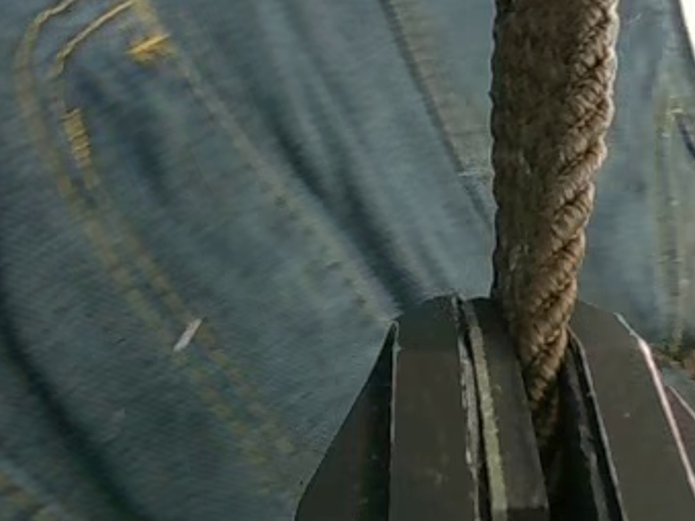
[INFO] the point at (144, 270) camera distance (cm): 14.2
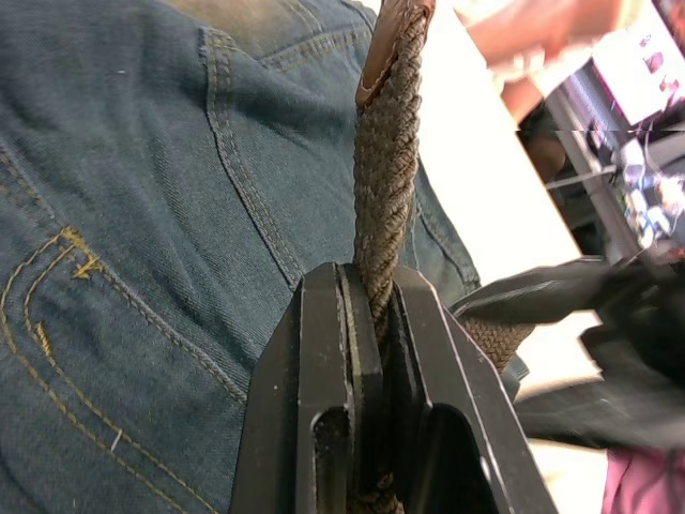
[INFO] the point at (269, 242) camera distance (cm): 19.2
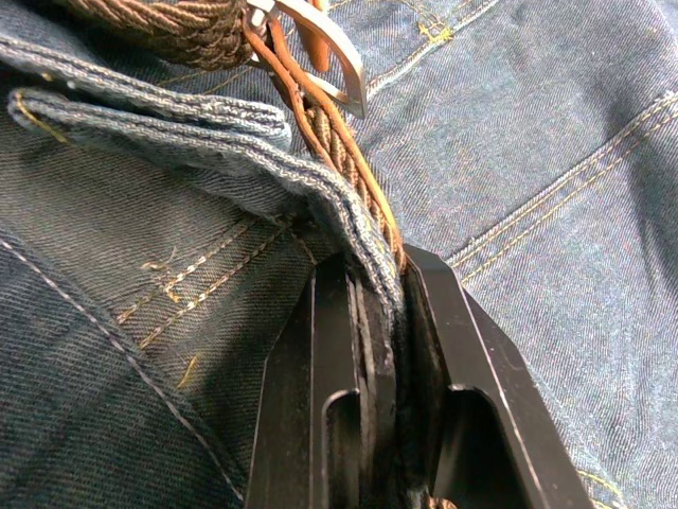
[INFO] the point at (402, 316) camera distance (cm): 7.2
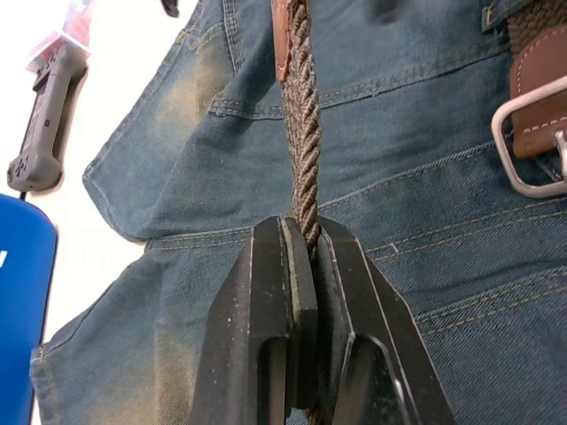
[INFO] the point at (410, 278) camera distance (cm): 14.9
